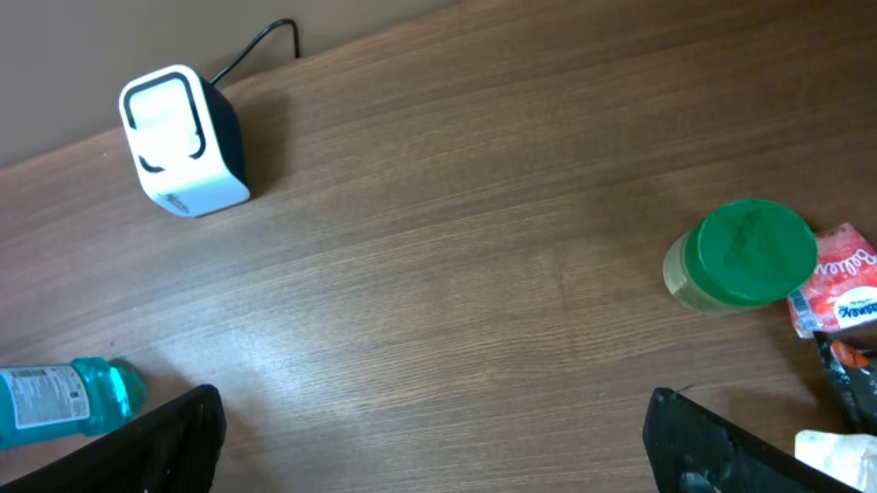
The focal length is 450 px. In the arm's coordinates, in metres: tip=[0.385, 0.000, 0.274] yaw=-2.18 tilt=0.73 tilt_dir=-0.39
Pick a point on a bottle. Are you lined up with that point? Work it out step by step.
Bottle: at (84, 396)
Where the gripper would land if lowered straight down: (501, 381)
Error right in the picture: about -0.367 m
Error up in the picture: about -0.018 m
Picture right, in the arm's axes = (cos(yaw), sin(yaw)) = (cos(-2.18), sin(-2.18)) = (-0.572, -0.820)
Picture up, in the arm's axes = (-sin(yaw), cos(yaw)) = (0.820, -0.572)
Move = error right * picture right + error up * picture up = -0.367 * (-0.572, -0.820) + (-0.018) * (0.820, -0.572) = (0.195, 0.311) m
Goal = tip + move = (0.385, 0.000) + (0.195, 0.311) = (0.580, 0.311) m
Distance to move = sqrt(0.195^2 + 0.311^2) = 0.367 m
Lined up (within 0.02 m)? 0.367 >= 0.02, so no
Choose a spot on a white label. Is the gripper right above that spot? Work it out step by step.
White label: at (47, 389)
Where the gripper would land if lowered straight down: (501, 381)
Error right in the picture: about -0.372 m
Error up in the picture: about -0.011 m
Picture right, in the arm's axes = (cos(yaw), sin(yaw)) = (cos(-2.18), sin(-2.18)) = (-0.572, -0.820)
Picture up, in the arm's axes = (-sin(yaw), cos(yaw)) = (0.820, -0.572)
Move = error right * picture right + error up * picture up = -0.372 * (-0.572, -0.820) + (-0.011) * (0.820, -0.572) = (0.204, 0.311) m
Goal = tip + move = (0.385, 0.000) + (0.204, 0.311) = (0.589, 0.311) m
Distance to move = sqrt(0.204^2 + 0.311^2) = 0.372 m
Lined up (within 0.02 m)? 0.372 >= 0.02, so no
